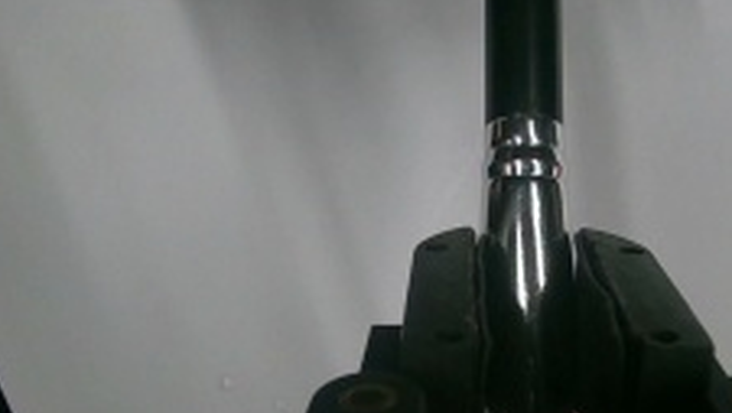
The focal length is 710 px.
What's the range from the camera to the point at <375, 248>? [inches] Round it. Approximately 7 inches
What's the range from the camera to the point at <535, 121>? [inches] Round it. Approximately 4 inches
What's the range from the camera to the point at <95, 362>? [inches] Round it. Approximately 8 inches
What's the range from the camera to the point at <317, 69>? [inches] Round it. Approximately 7 inches
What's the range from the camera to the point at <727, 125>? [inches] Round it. Approximately 7 inches
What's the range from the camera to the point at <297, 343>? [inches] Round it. Approximately 7 inches
